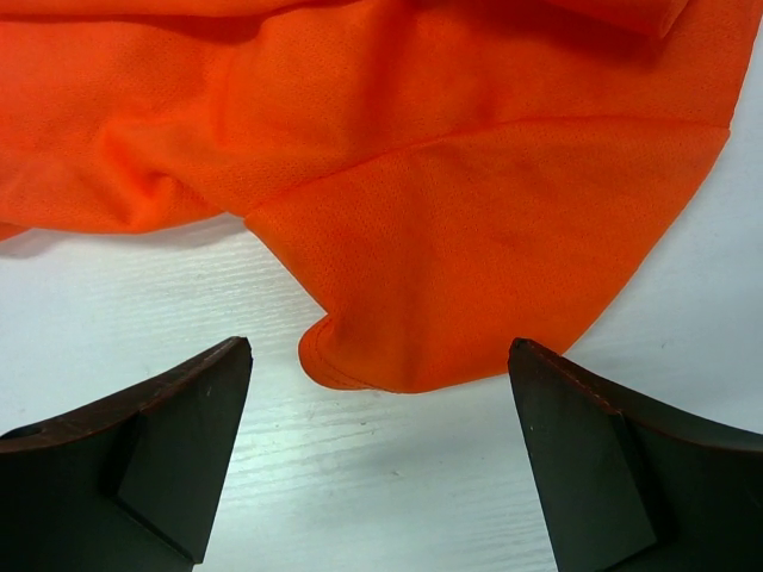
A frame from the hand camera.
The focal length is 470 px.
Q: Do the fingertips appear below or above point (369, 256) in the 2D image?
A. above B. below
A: B
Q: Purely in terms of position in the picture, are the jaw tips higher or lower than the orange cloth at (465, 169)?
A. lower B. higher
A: A
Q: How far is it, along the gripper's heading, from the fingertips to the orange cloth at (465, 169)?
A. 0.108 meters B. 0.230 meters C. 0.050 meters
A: C
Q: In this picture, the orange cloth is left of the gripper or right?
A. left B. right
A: B
